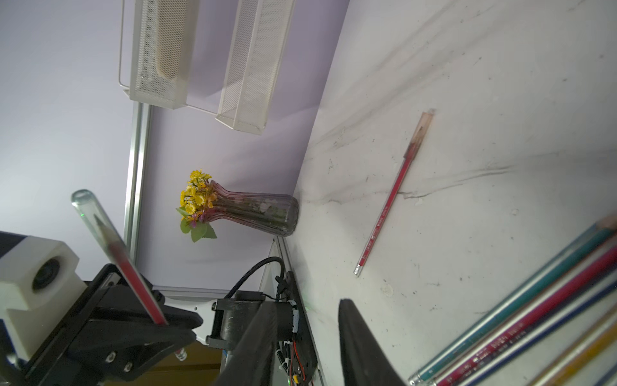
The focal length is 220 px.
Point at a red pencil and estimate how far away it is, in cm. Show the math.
Position in the image: (427, 115)
Endpoints: (357, 276), (428, 112)
Apparent size = √((428 − 357)² + (276 − 112)²) = 179 px
Real size ≈ 19.8 cm
Distance from the camera = focal length × real size / apparent size = 220 × 19.8 / 179 = 24.3 cm
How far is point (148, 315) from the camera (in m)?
0.183
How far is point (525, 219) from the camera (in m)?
0.139
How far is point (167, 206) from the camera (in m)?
0.589
